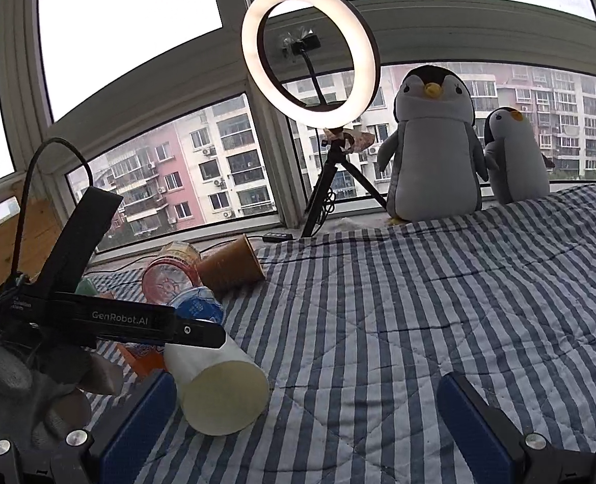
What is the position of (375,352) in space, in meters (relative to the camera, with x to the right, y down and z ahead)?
(0.073, 0.103, 0.279)

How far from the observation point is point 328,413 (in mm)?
225

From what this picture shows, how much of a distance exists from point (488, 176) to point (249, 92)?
1.636 feet

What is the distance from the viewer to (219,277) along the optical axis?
437 millimetres

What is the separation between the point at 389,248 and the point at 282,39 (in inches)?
16.34

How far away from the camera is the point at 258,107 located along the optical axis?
597 mm

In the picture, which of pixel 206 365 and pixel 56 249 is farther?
pixel 206 365

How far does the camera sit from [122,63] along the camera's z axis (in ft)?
1.94

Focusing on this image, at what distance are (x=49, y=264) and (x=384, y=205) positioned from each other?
22.19 inches

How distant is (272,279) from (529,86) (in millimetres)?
692

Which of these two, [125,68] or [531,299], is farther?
[125,68]

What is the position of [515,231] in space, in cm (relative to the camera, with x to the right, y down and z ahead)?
(33.8, -2.8, 40.6)

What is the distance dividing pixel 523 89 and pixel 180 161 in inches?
32.53

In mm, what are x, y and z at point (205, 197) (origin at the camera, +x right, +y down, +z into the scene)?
(-231, -114, 760)

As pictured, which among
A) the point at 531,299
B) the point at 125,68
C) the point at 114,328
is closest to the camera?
the point at 114,328

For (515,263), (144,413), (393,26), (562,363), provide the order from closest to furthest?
(144,413)
(562,363)
(515,263)
(393,26)

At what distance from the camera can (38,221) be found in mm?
691

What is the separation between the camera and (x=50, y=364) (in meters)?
0.15

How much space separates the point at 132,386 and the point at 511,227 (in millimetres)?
575

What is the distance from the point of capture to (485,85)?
524 millimetres

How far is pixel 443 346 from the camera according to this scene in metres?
0.26

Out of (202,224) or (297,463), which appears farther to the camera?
(202,224)

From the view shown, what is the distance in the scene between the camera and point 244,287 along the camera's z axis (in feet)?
1.51
